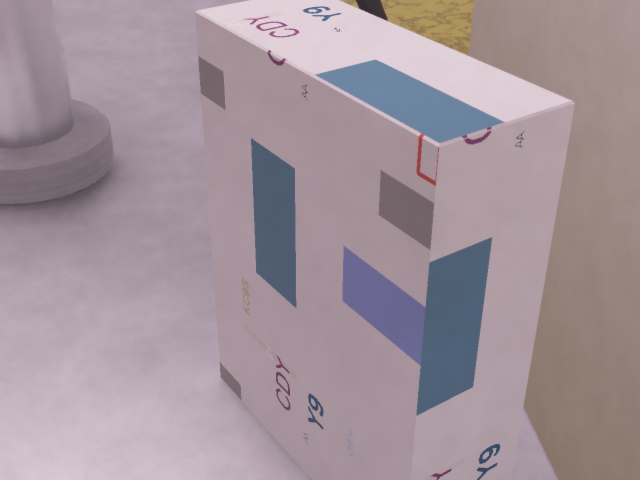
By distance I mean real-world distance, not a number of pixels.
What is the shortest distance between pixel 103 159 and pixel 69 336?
0.639ft

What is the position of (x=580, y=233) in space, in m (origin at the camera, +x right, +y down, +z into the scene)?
(0.325, -0.008, 1.107)

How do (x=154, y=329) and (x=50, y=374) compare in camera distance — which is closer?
(x=50, y=374)

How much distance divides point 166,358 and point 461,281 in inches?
9.50

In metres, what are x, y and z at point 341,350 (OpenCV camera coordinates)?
(0.009, 0.045, 0.357)

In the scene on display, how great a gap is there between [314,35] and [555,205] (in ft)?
0.376

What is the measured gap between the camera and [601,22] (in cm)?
101.0

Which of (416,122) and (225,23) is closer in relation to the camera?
(416,122)

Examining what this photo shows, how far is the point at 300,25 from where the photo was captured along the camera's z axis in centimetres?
35.9

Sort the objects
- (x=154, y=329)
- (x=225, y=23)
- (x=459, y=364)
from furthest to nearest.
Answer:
(x=154, y=329) > (x=225, y=23) > (x=459, y=364)

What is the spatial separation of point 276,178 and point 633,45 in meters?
0.700

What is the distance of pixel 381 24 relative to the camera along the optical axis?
36.1 cm

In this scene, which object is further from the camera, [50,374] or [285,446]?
[50,374]

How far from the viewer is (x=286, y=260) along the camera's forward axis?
1.227 feet

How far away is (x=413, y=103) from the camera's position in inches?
11.53

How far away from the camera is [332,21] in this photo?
14.31 inches

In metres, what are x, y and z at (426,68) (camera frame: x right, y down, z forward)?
(0.038, -0.062, 0.320)

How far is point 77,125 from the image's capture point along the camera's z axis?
0.675 meters

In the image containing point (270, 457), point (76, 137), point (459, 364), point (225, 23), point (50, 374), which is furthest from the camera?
point (76, 137)

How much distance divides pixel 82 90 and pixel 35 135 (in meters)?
0.194

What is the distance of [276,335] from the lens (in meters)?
0.405

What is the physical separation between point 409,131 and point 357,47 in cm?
7.4

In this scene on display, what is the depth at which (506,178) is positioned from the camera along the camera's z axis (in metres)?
0.293
